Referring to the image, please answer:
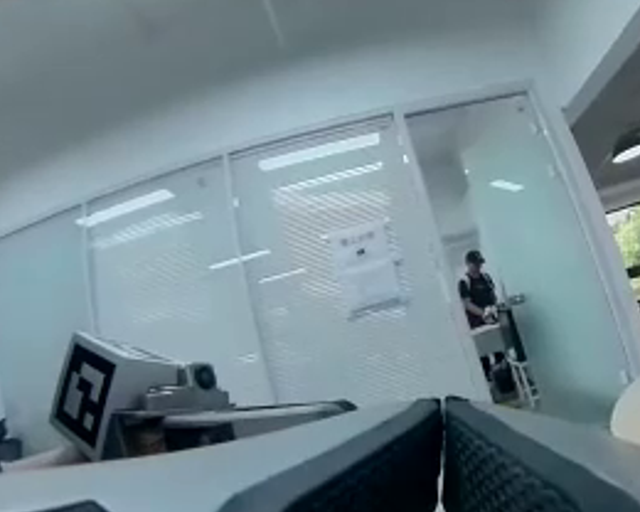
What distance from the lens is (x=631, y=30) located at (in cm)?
117.1

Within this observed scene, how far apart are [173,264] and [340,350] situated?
110.0 centimetres

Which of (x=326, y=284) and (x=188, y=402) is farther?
(x=326, y=284)

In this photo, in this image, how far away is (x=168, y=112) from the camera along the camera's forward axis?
8.148 ft

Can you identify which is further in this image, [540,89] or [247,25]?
[247,25]

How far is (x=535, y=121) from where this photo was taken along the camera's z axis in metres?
1.995

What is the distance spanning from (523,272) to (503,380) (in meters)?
1.738

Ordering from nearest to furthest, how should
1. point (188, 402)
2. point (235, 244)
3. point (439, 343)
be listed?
1. point (188, 402)
2. point (439, 343)
3. point (235, 244)

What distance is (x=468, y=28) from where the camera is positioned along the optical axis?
2.109 metres

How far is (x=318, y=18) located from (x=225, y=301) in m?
1.945

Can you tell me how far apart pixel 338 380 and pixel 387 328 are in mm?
382

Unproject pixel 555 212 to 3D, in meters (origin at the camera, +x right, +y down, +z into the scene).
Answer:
(1.468, -0.251, 2.018)

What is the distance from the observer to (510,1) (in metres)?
2.063

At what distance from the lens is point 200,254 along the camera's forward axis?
2.262 metres

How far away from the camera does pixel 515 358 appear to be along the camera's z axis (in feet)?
9.935

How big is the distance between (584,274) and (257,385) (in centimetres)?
201.2

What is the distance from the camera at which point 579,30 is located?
1.534 metres

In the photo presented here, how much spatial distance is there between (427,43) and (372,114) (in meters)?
0.674

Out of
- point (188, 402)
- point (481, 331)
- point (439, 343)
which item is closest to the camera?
point (188, 402)

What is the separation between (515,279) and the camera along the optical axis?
259.4 cm

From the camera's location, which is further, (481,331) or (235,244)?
(481,331)

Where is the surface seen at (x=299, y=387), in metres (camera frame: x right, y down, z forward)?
(-0.131, 0.704, 2.047)

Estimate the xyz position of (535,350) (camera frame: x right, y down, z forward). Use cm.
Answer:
(160.3, 78.9, 252.8)
